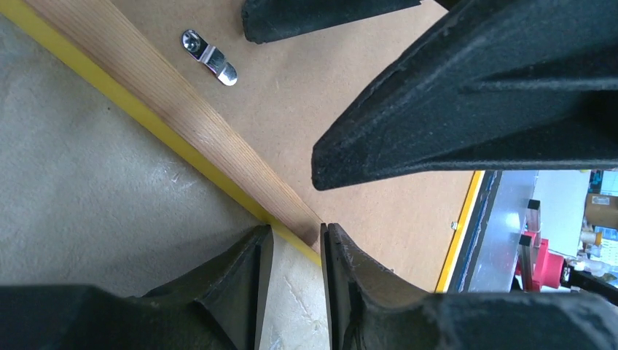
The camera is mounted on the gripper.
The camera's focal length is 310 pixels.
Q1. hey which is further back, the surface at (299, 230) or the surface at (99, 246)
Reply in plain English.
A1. Looks like the surface at (299, 230).

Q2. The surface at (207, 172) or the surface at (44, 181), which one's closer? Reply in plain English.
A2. The surface at (44, 181) is closer to the camera.

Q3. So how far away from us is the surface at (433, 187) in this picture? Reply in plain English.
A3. Its depth is about 30 cm.

